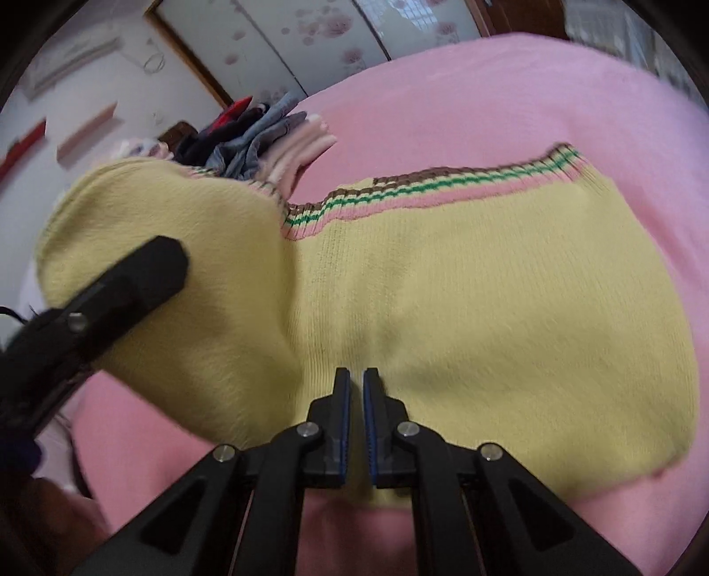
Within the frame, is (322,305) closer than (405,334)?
No

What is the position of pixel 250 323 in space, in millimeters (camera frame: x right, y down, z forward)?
(-44, 7, 106)

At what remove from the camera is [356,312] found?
126 millimetres

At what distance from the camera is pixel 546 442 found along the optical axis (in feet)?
0.218

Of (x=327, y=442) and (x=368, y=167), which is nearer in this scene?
(x=327, y=442)

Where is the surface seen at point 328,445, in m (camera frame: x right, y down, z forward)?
(-0.008, 0.040, 0.071)

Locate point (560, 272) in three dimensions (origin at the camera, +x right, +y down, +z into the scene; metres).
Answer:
(0.085, -0.014, 0.090)

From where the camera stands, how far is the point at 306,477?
60 millimetres

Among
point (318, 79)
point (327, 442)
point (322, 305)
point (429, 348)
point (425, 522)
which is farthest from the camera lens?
point (318, 79)

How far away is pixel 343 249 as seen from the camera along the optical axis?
0.489 ft

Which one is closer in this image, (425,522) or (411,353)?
(425,522)

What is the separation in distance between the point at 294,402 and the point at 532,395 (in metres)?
0.101

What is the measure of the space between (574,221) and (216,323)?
0.554 ft

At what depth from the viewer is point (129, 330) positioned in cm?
6.8

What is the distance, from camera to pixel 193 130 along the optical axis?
4.184ft

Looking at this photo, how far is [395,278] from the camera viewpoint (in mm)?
129

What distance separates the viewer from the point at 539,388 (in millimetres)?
78

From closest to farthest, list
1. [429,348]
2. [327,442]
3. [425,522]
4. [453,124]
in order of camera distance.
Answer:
[425,522]
[327,442]
[429,348]
[453,124]

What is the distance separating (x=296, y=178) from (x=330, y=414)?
33.9 cm

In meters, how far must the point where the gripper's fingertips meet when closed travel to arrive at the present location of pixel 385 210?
0.098

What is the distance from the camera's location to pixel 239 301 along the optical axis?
0.344ft

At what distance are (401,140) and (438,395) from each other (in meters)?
0.268

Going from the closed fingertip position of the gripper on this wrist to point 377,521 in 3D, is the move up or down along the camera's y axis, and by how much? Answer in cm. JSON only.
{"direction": "down", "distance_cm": 5.1}

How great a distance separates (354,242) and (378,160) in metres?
0.153

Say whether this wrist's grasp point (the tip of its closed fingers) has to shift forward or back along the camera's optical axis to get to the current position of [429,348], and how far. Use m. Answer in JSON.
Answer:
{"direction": "back", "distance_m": 0.024}

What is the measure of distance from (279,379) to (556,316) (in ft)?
0.385

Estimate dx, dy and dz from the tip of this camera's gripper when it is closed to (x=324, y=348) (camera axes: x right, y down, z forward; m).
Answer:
(-0.016, -0.016, -0.004)
